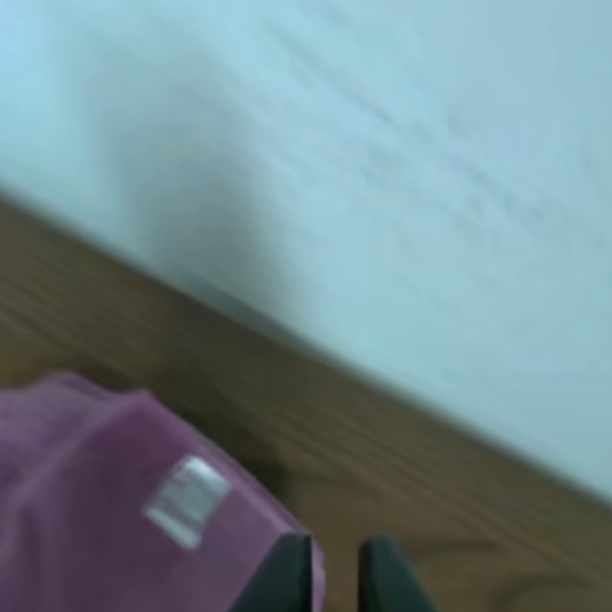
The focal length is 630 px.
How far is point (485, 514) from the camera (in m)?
0.420
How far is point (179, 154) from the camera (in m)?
0.316
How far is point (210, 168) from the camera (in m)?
0.319
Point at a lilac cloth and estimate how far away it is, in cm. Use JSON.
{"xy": [31, 587], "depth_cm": 19.6}
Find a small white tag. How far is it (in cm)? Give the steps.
Location: (191, 495)
Opposite edges: (166, 534), (213, 468)
Apparent size = sqrt((213 - 166)**2 + (534 - 468)**2) = 81 px
Actual size ~ 3.0 cm
Depth = focal length * actual size / apparent size = 630 * 3.0 / 81 = 23.3 cm
